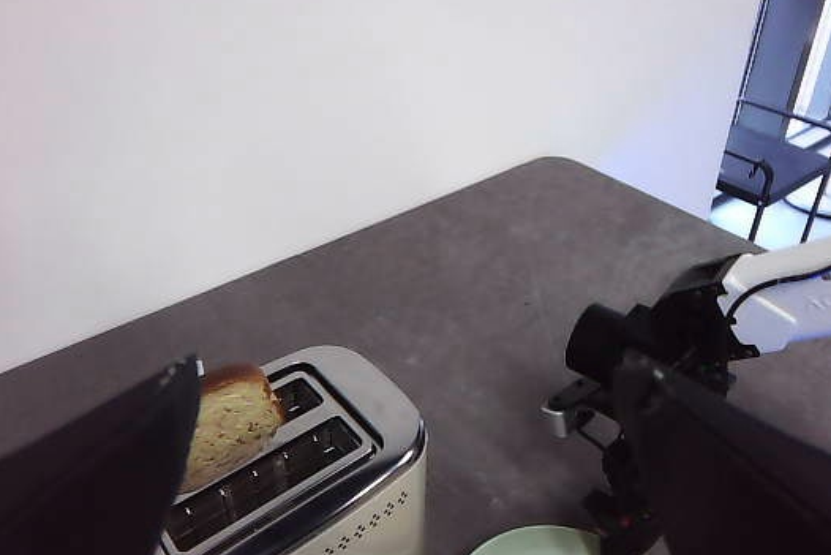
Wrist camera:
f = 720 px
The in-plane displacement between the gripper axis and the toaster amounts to 63 millimetres left and 270 millimetres down.
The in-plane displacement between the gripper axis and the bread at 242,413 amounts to 122 millimetres left and 236 millimetres down.
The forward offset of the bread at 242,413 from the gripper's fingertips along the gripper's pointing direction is 330 millimetres.
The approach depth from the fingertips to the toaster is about 254 millimetres.
